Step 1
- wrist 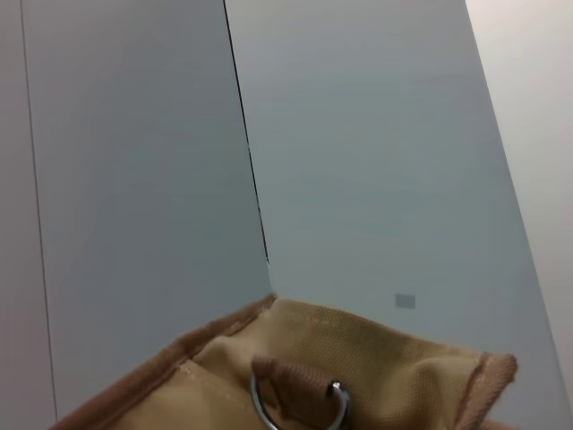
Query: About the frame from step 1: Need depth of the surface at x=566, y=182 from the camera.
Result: About 0.849 meters.
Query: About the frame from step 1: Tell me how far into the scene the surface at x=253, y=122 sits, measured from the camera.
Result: About 0.880 meters.
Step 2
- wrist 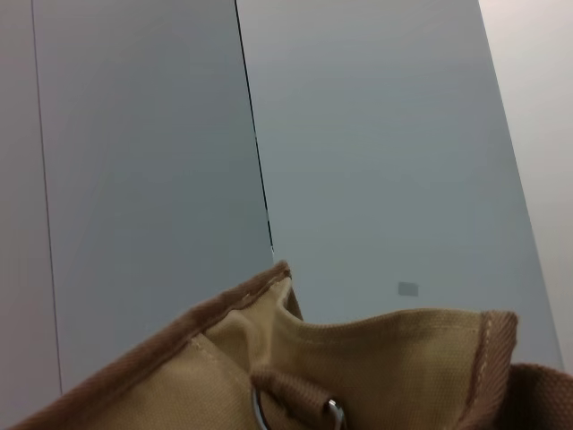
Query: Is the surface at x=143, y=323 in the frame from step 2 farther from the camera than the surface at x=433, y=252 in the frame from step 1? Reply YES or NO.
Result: NO.
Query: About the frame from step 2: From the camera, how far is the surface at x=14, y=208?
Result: About 0.491 meters.
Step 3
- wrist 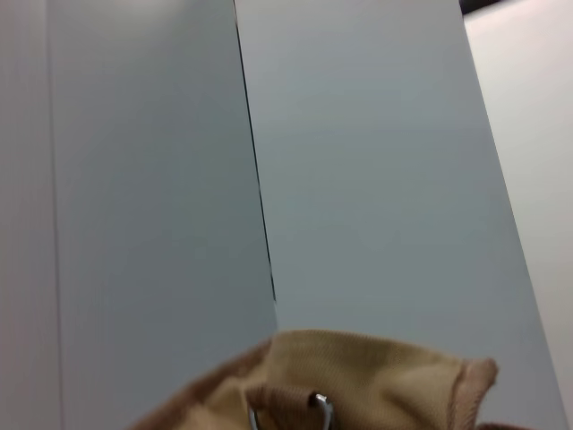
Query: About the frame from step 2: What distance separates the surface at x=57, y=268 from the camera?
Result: About 0.521 meters.
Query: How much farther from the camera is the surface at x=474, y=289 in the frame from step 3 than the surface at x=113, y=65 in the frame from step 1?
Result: 0.263 meters.
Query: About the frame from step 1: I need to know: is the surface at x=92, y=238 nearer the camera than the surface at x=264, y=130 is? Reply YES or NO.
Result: YES.
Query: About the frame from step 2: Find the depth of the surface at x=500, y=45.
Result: About 0.921 meters.
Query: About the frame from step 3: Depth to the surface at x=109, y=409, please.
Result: About 0.561 meters.
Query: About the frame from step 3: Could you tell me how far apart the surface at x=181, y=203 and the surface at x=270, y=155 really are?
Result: About 0.252 meters.
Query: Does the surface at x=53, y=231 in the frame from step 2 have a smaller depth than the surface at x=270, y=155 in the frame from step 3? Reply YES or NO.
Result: YES.
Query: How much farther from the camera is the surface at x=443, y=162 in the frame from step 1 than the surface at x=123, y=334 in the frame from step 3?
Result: 0.298 meters.
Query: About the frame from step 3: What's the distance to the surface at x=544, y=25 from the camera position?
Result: About 0.942 meters.
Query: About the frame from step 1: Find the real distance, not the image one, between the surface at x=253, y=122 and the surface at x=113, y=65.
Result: About 0.293 meters.
